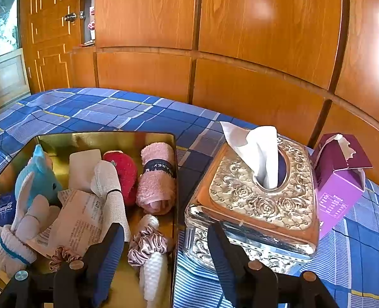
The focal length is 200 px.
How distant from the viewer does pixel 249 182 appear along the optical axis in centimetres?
16.6

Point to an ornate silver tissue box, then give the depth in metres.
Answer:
(261, 194), 0.153 metres

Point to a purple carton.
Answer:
(338, 175)

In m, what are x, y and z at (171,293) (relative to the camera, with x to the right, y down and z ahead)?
(-0.011, 0.106, 0.120)

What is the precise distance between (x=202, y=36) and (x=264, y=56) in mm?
173

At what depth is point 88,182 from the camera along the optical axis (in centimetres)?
25.0

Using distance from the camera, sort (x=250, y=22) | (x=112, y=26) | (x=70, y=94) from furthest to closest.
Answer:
(x=70, y=94)
(x=112, y=26)
(x=250, y=22)

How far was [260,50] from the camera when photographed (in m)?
0.43

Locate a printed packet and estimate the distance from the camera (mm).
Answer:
(81,222), 180 mm

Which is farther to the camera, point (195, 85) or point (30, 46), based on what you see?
point (30, 46)

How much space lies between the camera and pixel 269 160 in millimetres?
164

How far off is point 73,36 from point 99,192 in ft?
4.53

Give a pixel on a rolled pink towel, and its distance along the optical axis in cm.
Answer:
(158, 177), 25.1 cm

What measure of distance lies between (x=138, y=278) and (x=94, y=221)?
81 mm

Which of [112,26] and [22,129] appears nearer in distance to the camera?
[22,129]

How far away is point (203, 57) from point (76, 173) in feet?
1.46

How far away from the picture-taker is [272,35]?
0.39 meters

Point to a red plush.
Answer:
[123, 172]

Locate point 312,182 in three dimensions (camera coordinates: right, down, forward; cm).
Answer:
(12.8, 2.6, 17.1)

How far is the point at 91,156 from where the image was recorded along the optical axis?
0.30 m

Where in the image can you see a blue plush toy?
(38, 177)

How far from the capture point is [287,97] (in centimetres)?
46.1

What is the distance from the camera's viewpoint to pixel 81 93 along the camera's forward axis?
63.1 cm
